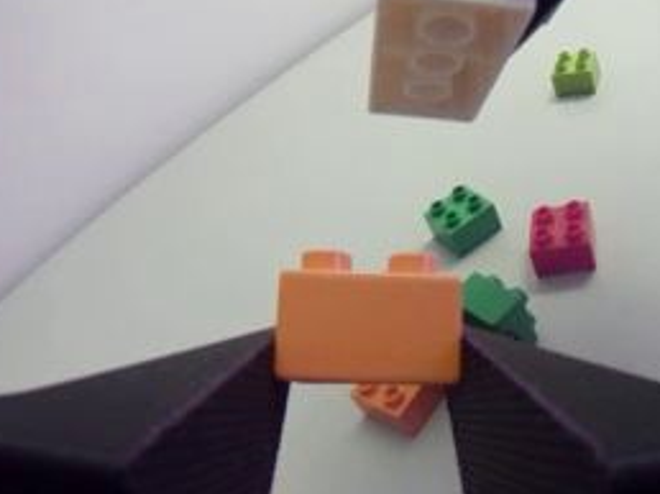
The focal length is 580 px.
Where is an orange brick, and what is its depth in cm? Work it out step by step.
Location: (367, 323)
Opposite edges: (278, 315), (462, 320)
Size in pixels = sqrt((462 - 278)^2 + (320 - 315)^2) = 184 px
Real size: about 3.4 cm
Depth = focal length * real size / size in pixels = 580 * 3.4 / 184 = 10.7 cm
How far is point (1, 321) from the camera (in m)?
0.525
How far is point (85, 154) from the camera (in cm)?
62.8
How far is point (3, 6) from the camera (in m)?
0.533
